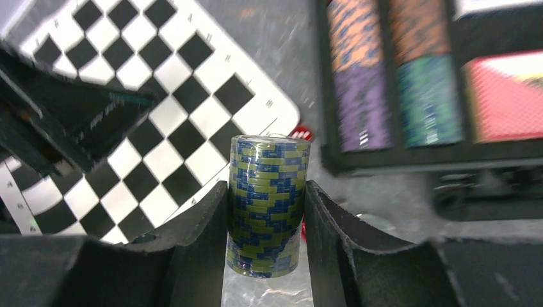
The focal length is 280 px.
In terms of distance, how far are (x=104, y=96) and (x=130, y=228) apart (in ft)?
0.582

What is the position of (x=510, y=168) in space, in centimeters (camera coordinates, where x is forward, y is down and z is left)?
(21.8, 1.1, -19.1)

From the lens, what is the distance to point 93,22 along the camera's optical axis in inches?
13.97

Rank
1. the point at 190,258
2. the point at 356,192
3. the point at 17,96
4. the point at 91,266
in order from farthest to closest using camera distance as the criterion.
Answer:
1. the point at 356,192
2. the point at 17,96
3. the point at 190,258
4. the point at 91,266

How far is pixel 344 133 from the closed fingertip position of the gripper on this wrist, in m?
0.105

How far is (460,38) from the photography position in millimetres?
226

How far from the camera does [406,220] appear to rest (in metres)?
0.271

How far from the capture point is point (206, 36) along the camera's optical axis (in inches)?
12.85

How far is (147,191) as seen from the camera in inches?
12.54

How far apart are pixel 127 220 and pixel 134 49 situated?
20.8 centimetres

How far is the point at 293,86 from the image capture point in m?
0.304

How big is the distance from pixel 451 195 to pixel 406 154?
0.171 feet

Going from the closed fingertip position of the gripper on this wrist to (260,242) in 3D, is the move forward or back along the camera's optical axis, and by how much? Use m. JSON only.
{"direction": "back", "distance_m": 0.028}

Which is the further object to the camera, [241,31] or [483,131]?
[241,31]

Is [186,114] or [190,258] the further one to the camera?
[186,114]

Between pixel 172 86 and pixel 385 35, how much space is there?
23.4 centimetres

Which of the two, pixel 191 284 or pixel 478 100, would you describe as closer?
pixel 191 284

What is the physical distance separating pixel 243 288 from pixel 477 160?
0.807 feet

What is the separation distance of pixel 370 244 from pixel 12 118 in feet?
0.684

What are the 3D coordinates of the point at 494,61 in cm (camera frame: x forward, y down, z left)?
(21.2, -7.2, -17.3)

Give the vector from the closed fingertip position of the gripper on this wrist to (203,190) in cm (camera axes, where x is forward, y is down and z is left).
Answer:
(15.8, 2.3, 7.2)

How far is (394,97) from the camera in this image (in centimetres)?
22.9

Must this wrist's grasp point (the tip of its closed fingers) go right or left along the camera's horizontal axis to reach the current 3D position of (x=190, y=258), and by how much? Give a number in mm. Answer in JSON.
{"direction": "left", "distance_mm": 16}

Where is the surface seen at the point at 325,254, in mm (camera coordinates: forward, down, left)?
(82, 30, -16)

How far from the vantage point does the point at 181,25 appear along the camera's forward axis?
333 millimetres

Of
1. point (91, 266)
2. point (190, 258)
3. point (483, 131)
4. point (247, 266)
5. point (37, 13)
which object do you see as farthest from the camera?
point (37, 13)

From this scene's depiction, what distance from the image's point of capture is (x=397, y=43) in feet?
0.752
